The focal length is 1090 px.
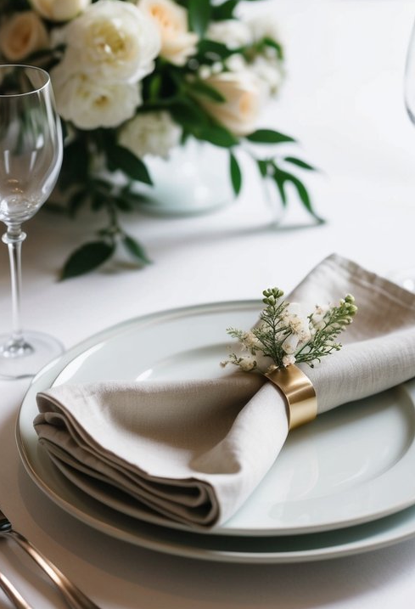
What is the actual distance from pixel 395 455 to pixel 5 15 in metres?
0.67

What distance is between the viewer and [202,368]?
875mm

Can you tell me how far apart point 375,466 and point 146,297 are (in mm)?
343

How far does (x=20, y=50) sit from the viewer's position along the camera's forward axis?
1.11m

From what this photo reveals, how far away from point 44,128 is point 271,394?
28 cm

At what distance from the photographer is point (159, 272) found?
1.07 m

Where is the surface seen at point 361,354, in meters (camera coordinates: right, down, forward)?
(0.11, 0.04, 0.81)

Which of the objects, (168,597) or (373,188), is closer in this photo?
(168,597)

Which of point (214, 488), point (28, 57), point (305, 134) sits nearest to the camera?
point (214, 488)

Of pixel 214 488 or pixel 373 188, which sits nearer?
pixel 214 488

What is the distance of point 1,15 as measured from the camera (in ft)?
3.83

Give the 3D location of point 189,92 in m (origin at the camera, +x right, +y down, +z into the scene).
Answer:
(-0.02, -0.22, 1.11)

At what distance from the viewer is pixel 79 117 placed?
3.41 feet

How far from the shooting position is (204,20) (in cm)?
113

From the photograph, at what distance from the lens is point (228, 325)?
92cm

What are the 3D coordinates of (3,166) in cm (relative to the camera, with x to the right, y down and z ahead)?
(-16, -11, 86)

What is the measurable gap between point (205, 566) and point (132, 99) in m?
0.50

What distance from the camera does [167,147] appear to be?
1104 millimetres

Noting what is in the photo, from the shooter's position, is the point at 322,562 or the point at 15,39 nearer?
the point at 322,562

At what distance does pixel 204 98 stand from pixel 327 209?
180 millimetres

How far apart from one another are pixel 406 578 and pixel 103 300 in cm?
44

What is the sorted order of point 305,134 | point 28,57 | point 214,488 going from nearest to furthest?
point 214,488
point 28,57
point 305,134

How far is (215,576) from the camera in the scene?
2.31ft
